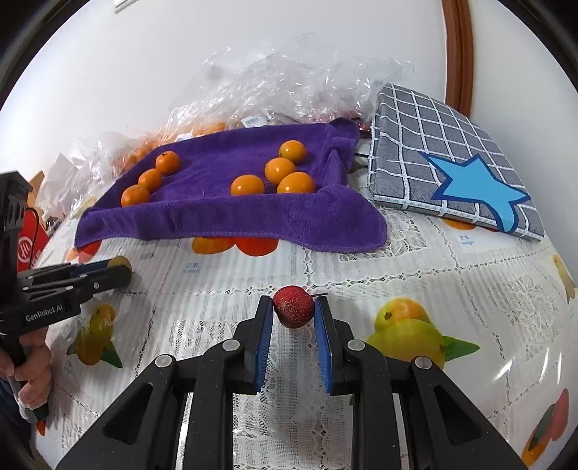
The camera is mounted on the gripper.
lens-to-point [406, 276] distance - 5.8 in.
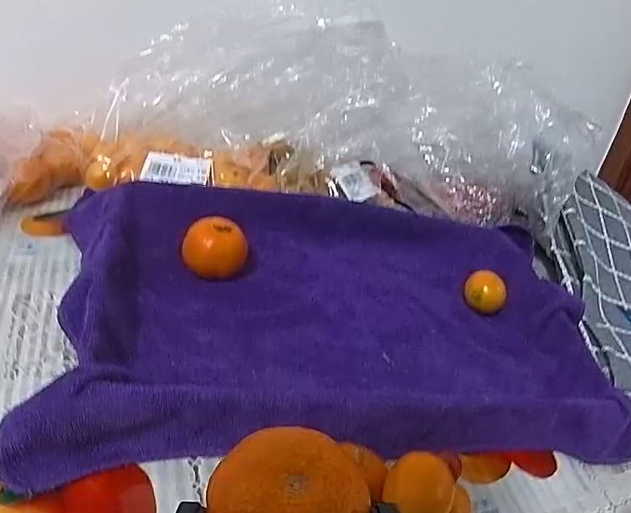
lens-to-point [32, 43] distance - 16.2 in.
